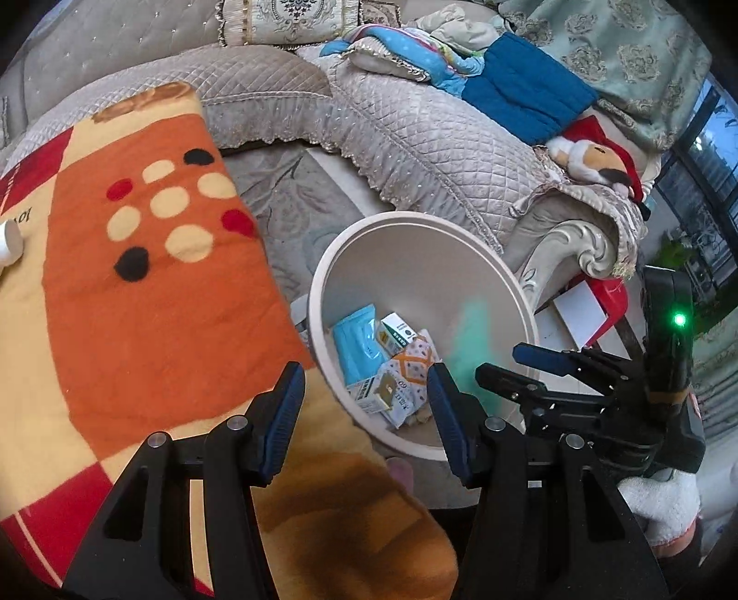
Q: Of the spot at pixel 431,327 and the spot at pixel 164,451, which one is farther from the camera?
A: The spot at pixel 431,327
Q: Of the spot at pixel 466,279 and the spot at pixel 421,88, which one is farther from the camera?
A: The spot at pixel 421,88
Q: Of the spot at pixel 604,288 and the spot at pixel 445,141, which one is farther from the camera?
A: The spot at pixel 604,288
Q: Camera distance of the spot at pixel 410,68?
A: 25.6 inches
Q: Not the pixel distance, the real one: how far is the spot at pixel 431,327 from the spot at pixel 466,279?
A: 4.8 inches
Q: Could you tell me how far apart the spot at pixel 164,451 and the spot at pixel 604,288 really are?
A: 44.8 inches
